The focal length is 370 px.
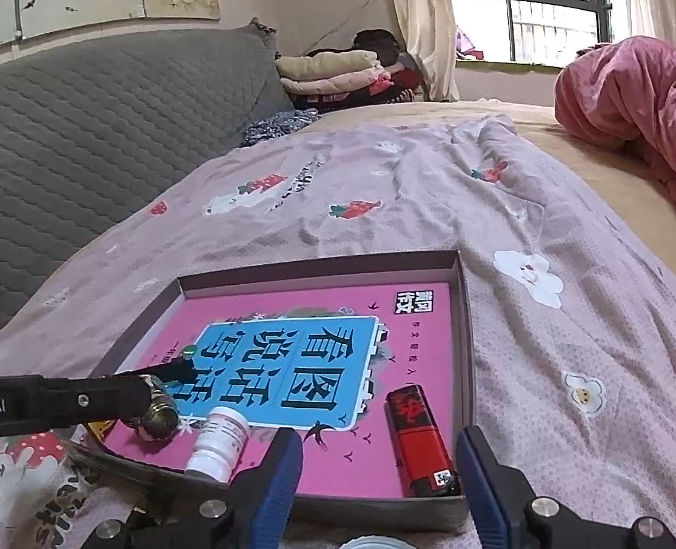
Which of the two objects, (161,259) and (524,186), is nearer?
(524,186)

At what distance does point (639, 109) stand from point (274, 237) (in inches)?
27.79

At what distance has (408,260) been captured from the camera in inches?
12.75

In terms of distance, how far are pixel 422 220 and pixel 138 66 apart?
1035 millimetres

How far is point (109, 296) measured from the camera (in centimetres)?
45.8

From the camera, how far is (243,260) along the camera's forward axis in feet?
1.509

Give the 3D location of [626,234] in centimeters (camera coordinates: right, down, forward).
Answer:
(35.9, -6.8, 36.7)

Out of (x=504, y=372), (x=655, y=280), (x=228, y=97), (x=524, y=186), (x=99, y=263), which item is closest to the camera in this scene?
(x=504, y=372)

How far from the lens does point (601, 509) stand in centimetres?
12.5

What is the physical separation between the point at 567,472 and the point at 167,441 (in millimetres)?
256

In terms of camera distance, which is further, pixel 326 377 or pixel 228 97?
pixel 228 97

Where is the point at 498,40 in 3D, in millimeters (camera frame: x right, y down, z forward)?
(1328, -2204, 2659)

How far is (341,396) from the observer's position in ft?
0.752

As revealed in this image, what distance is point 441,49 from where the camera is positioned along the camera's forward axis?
2104 millimetres

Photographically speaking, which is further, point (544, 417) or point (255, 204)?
point (255, 204)

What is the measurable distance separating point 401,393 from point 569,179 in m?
0.532

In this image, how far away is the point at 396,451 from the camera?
183 mm

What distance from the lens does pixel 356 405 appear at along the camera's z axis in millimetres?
221

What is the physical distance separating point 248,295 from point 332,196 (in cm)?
26.0

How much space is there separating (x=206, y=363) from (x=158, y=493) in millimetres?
120

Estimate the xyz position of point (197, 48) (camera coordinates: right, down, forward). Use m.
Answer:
(-0.547, -0.875, 1.154)

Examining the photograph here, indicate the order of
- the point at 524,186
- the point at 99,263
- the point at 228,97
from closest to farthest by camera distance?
the point at 524,186 < the point at 99,263 < the point at 228,97

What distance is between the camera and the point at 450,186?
0.540 meters
